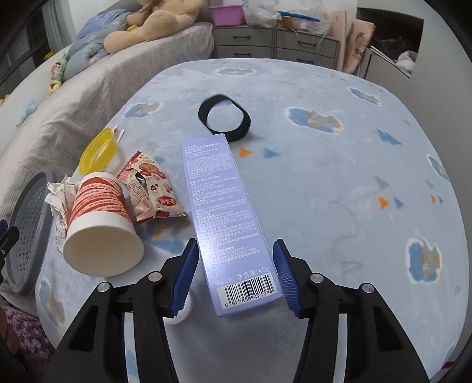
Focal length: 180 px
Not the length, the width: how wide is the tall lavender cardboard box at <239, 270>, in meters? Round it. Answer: approximately 0.04 m
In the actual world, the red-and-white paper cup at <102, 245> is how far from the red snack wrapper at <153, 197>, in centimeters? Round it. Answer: approximately 6 cm
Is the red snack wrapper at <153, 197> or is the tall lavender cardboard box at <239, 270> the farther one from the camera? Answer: the red snack wrapper
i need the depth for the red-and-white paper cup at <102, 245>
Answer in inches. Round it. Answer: approximately 4 in
